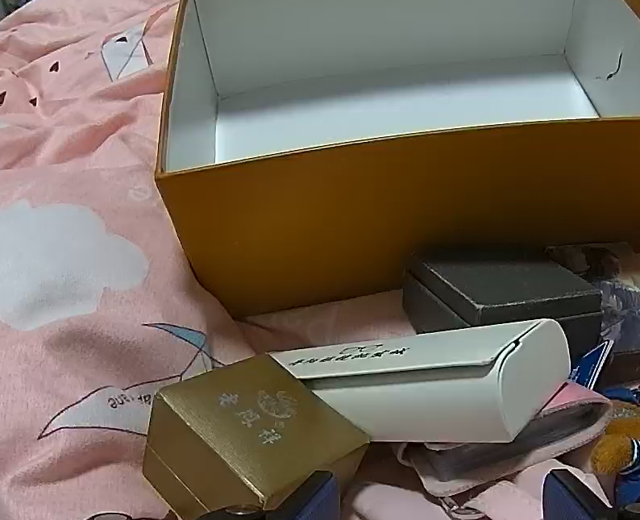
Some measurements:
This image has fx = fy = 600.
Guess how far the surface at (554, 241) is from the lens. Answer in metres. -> Roughly 0.316 meters.
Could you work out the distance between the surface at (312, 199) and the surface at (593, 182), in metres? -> I'd say 0.142 meters.
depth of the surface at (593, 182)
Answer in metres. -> I'd say 0.281 meters.
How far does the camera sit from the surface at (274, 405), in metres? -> Depth: 0.202 meters.
